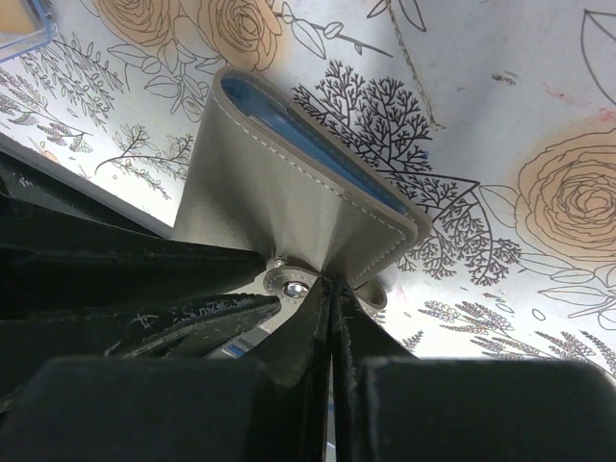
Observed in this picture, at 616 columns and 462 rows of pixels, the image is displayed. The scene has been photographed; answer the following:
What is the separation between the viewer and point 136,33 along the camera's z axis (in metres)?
0.141

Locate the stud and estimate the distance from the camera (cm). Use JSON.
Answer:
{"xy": [291, 283], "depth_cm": 14.9}

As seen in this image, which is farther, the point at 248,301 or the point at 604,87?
the point at 248,301

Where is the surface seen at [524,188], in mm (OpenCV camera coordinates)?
(56, -11, 104)

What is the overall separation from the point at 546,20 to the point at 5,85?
0.764ft

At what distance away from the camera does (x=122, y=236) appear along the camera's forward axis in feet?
0.399

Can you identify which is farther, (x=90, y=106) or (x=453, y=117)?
(x=90, y=106)

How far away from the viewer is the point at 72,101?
0.186m

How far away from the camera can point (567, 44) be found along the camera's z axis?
0.081 metres

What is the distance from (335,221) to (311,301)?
0.026 metres

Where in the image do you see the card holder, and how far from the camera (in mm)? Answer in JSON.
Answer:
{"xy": [293, 197], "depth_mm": 130}

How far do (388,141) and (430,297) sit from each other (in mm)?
64

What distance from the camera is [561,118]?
0.090 m

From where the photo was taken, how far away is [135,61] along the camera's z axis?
0.150m

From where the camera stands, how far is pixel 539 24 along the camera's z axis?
81 millimetres

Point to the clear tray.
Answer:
[22,39]

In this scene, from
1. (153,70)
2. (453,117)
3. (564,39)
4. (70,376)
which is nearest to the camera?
(70,376)

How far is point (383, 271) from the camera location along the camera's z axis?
0.505 feet

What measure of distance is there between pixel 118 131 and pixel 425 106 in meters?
0.136

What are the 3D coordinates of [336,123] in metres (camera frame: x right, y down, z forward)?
(0.008, -0.031, 0.122)
